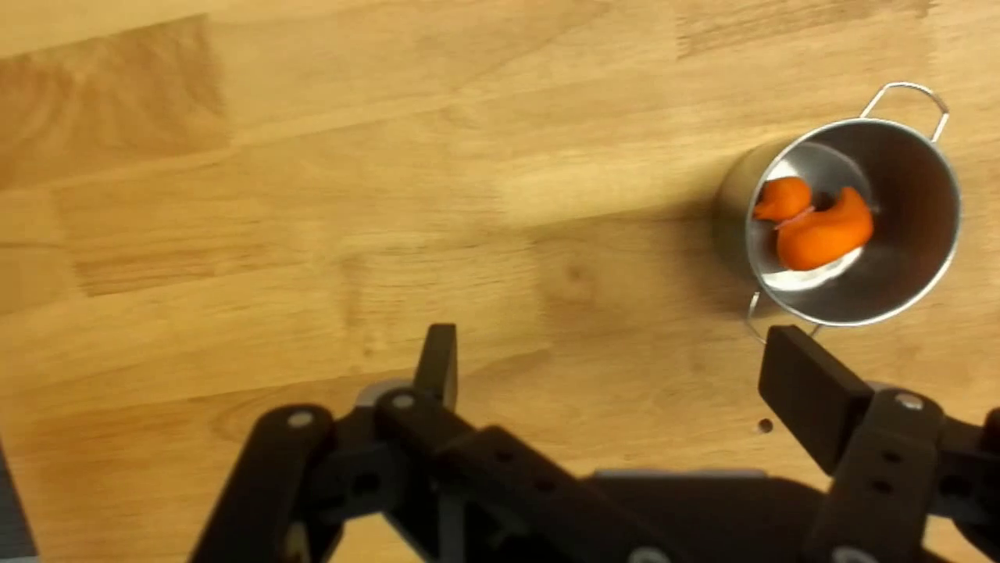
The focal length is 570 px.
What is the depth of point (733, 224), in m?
0.290
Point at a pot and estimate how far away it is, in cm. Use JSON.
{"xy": [866, 153], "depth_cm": 30.1}
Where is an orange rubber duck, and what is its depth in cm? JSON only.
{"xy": [821, 235], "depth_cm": 31.1}
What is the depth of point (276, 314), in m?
0.372
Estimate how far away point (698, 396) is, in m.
0.358
